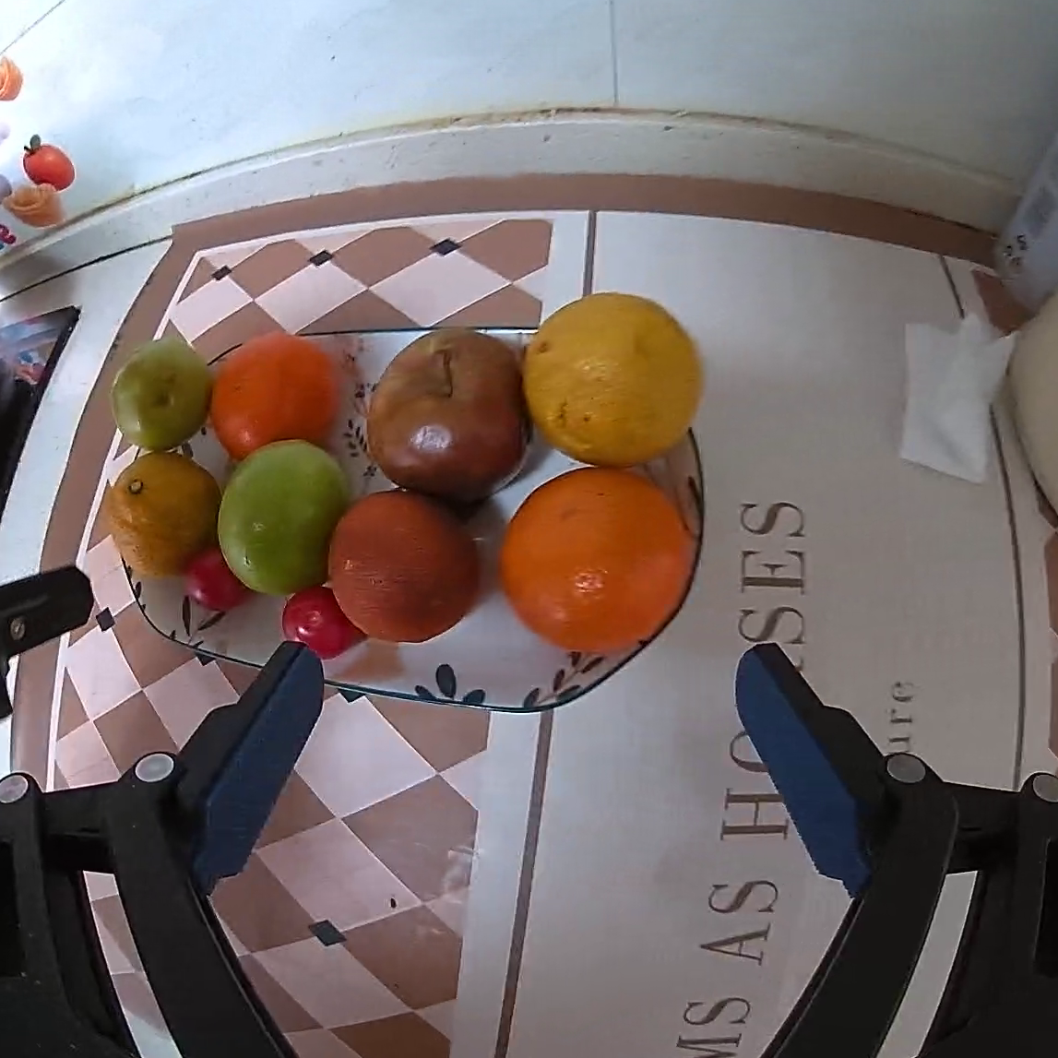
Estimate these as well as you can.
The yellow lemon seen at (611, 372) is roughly 2.3in across.
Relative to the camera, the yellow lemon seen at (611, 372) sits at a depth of 6.8in.
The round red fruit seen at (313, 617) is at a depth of 7.7in.
